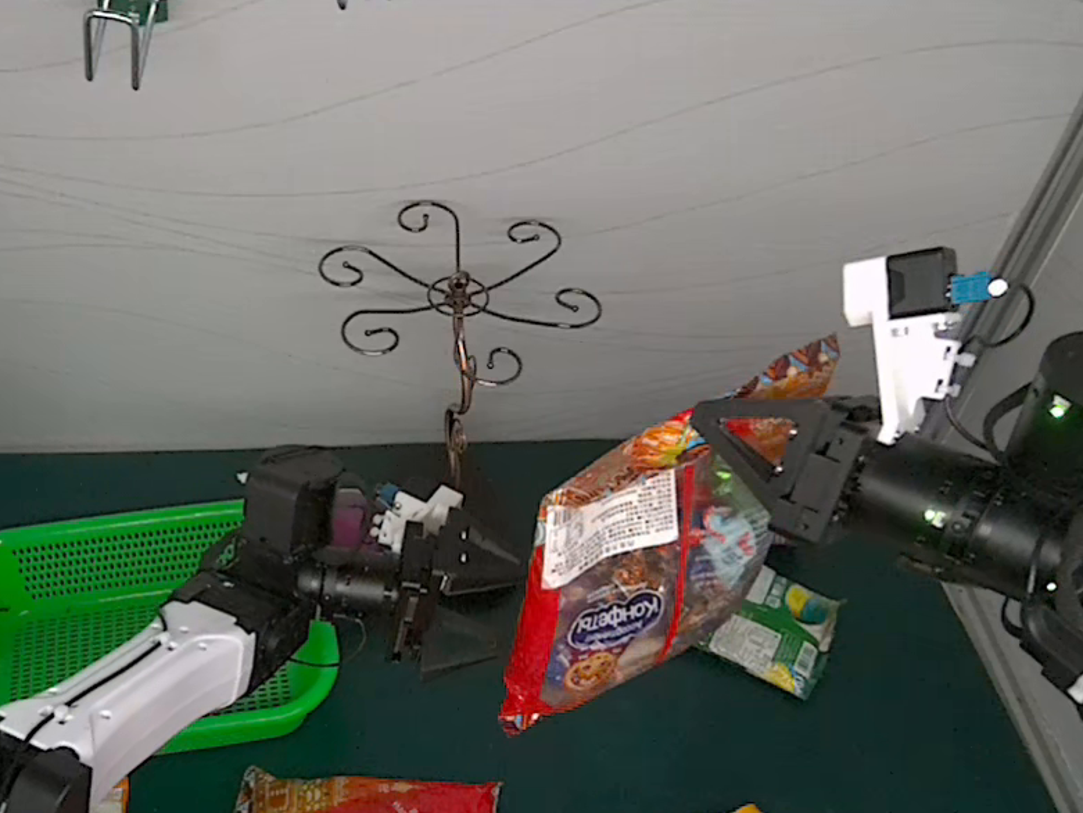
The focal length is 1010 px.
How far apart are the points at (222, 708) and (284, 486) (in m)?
0.15
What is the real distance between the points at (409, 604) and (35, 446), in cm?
73.6
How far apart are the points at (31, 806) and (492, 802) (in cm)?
52.6
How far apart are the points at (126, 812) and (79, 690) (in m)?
0.43
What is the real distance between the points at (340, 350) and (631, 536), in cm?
35.1
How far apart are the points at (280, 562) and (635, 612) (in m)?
0.24
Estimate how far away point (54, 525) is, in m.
1.02
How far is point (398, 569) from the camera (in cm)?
75.8
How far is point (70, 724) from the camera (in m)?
0.52
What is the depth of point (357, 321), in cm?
88.2
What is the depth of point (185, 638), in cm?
61.7
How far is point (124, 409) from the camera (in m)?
1.22
